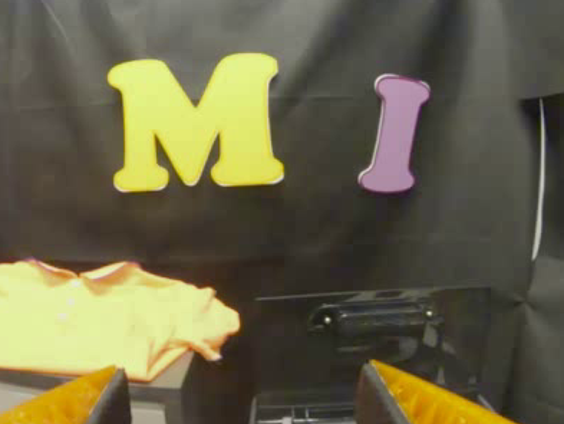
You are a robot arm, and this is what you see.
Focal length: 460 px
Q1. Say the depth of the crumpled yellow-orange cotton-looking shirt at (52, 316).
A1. The distance between the lens and the crumpled yellow-orange cotton-looking shirt at (52, 316) is 18.8in.

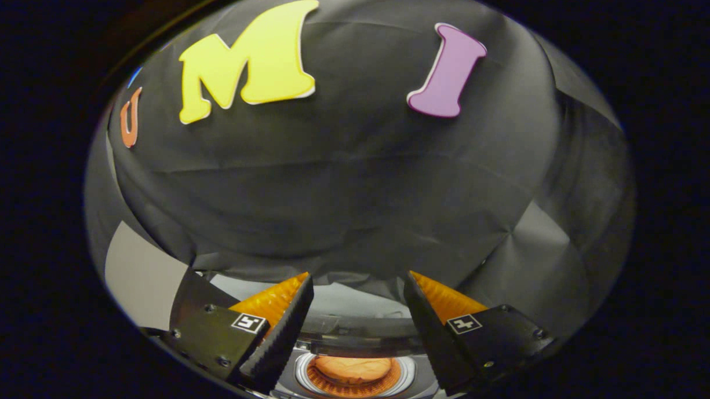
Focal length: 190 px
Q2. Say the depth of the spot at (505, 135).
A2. The distance between the lens and the spot at (505, 135) is 12.3in.

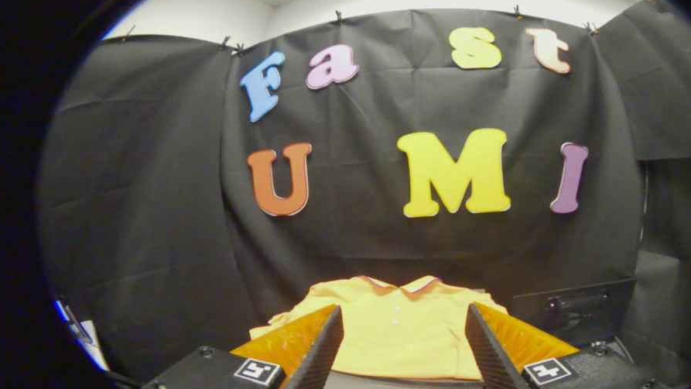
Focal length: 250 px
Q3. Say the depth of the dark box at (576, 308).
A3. The distance between the lens and the dark box at (576, 308) is 11.8in.

